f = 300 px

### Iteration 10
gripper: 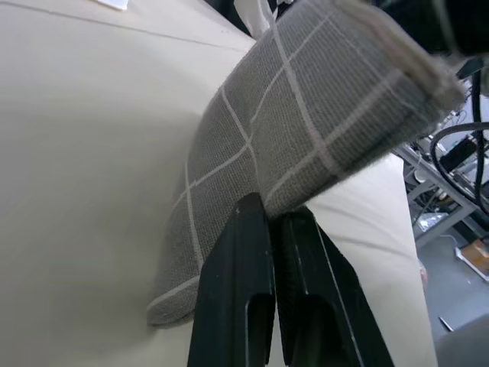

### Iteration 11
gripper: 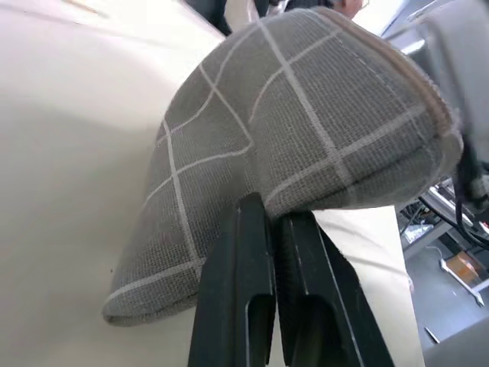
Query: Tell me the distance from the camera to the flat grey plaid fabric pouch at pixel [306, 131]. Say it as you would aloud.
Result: eight centimetres
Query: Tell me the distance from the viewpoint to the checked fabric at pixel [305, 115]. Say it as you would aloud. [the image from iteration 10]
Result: seven centimetres
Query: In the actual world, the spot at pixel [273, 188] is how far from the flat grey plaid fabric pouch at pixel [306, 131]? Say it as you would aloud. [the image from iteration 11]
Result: two centimetres
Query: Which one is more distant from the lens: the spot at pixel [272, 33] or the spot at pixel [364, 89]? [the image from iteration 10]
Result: the spot at pixel [272, 33]
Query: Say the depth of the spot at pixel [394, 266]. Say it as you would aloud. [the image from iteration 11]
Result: twenty-nine centimetres
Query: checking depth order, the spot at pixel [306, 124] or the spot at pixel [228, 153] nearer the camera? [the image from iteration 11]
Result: the spot at pixel [306, 124]
